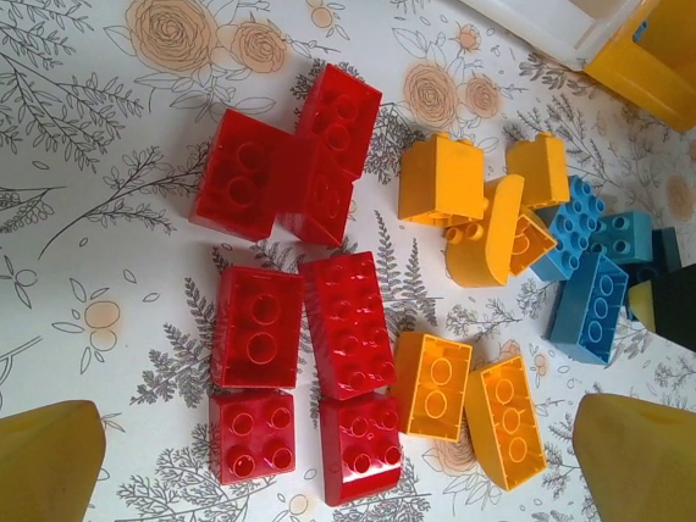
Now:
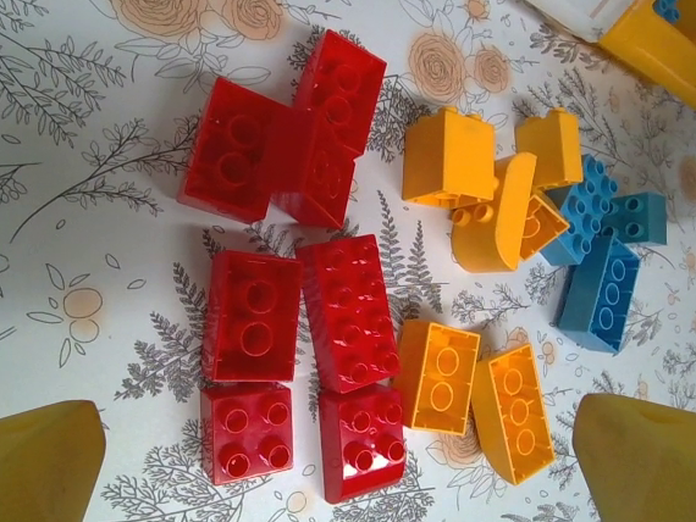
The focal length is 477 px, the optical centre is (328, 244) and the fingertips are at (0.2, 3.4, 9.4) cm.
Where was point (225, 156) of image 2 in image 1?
[233, 180]
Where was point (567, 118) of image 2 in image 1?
[553, 142]
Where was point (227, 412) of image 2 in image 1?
[234, 416]
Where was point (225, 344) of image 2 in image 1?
[232, 353]
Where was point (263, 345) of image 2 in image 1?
[267, 354]
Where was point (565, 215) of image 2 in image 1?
[554, 233]
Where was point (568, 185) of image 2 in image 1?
[556, 205]
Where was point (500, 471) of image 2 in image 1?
[493, 478]
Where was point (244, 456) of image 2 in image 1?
[250, 458]
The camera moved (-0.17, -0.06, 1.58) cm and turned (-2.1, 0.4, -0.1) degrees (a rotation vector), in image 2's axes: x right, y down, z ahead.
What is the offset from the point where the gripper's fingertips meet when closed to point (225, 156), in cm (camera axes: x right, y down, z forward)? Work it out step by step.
Same point in image 1: (233, 180)
Lens distortion: small
Without the rotation = (233, 180) rotated by (2.1, -0.4, 0.1) degrees = (229, 162)
Parallax in y = 162 - 156 = 6 px, too small to triangulate
Depth by eye ≈ 17.9 cm
Right of the camera = (x - centre x) × depth / focal length = (225 - 328) × 17.9 / 477 = -3.9 cm
Down from the camera = (y - centre y) × depth / focal length = (156 - 244) × 17.9 / 477 = -3.3 cm
Offset = (right, down, depth) - fingertips = (-3.9, -3.3, 17.9) - (0.2, 3.4, 9.4) = (-4.1, -6.7, 8.5) cm
Would the fingertips close on that exact spot? no
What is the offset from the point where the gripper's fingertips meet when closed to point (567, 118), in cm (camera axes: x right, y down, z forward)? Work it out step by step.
Same point in image 1: (553, 142)
Lens distortion: small
Without the rotation = (553, 142) rotated by (2.1, -0.4, 0.1) degrees = (551, 124)
Parallax in x = 551 - 567 = -16 px
Pixels from centre = 551 - 328 = 223 px
Depth = (focal length × move right - pixels from centre × move ahead) / parallax = (477 × (-0.17) - 223 × 1.58) / (-16) = (-81.09 - 352.34) / (-16) = -433.43 / (-16) = 27.1 cm
Right of the camera = (x - centre x) × depth / focal length = (567 - 328) × 27.1 / 477 = 13.6 cm
Down from the camera = (y - centre y) × depth / focal length = (118 - 244) × 27.1 / 477 = -7.2 cm
Offset = (right, down, depth) - fingertips = (13.6, -7.2, 27.1) - (0.2, 3.4, 9.4) = (13.4, -10.6, 17.7) cm
Would the fingertips close on that exact spot? no
